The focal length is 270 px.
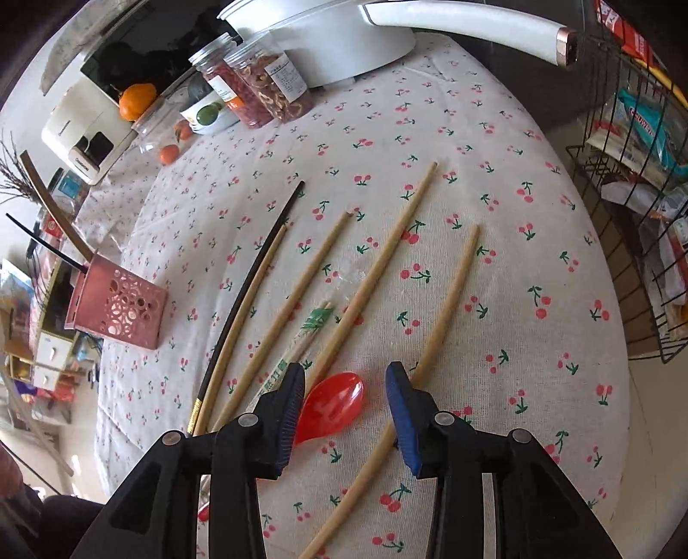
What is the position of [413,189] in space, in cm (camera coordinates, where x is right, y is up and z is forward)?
(4.7, 7.9, 16.8)

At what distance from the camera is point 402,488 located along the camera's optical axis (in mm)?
109

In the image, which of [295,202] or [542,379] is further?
[295,202]

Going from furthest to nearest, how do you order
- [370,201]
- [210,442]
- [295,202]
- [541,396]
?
[295,202], [370,201], [541,396], [210,442]

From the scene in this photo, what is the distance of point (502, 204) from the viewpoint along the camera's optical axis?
139 millimetres

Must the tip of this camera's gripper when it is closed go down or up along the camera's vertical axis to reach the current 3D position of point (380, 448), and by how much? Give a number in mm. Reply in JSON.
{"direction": "down", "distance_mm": 37}

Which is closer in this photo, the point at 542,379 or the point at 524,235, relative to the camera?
the point at 542,379

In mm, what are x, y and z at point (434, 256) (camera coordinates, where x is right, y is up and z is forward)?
(52, 27, 148)

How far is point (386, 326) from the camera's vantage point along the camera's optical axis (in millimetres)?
145

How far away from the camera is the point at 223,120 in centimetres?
29.7

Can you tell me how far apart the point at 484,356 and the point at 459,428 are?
0.190 ft

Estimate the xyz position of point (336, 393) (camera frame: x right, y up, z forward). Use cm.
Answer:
(-0.5, -4.7, 13.3)

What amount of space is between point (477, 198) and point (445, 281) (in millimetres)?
64

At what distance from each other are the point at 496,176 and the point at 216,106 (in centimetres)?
35.7

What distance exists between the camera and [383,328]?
14.5cm

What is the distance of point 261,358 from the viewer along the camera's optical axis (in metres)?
0.166

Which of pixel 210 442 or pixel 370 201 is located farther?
pixel 370 201

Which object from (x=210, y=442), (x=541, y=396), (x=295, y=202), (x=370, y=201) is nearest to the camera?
(x=210, y=442)

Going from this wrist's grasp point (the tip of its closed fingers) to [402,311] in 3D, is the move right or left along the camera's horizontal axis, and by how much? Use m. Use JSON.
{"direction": "right", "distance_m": 0.030}

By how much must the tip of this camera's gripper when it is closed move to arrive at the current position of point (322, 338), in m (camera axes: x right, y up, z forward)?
(-0.015, 0.015, 0.028)

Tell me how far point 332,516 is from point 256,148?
1.153 feet

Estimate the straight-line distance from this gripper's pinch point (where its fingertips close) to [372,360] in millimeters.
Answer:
19

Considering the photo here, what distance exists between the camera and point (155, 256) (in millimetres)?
278

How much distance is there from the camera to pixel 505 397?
107mm

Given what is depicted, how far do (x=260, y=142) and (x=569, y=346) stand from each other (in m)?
0.349

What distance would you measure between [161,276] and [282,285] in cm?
19.0

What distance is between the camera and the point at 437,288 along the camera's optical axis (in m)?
0.141
